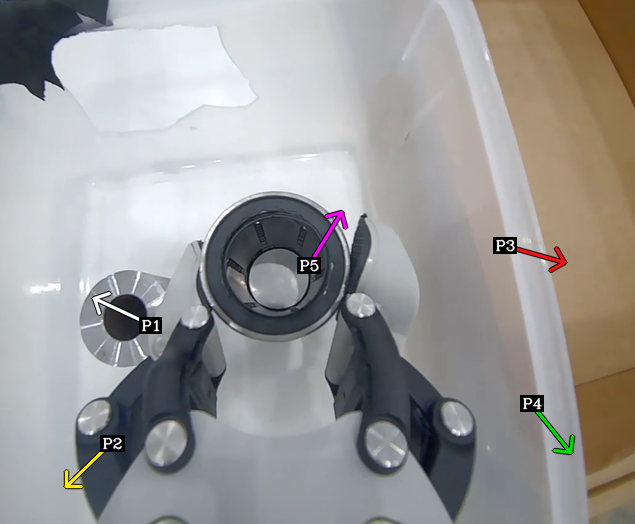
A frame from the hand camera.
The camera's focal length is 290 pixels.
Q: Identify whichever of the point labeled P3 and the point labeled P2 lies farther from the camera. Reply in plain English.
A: The farther one is the point labeled P3.
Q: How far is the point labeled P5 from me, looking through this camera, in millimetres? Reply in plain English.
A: Depth: 174 millimetres.
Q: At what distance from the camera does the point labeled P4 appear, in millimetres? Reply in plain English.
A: Looks like 71 millimetres.
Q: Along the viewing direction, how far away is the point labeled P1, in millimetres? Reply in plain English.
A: Somewhere near 110 millimetres.
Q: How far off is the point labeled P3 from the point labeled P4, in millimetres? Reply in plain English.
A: Best guess: 146 millimetres.
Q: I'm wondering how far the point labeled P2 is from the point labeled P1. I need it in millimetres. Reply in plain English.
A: About 120 millimetres.
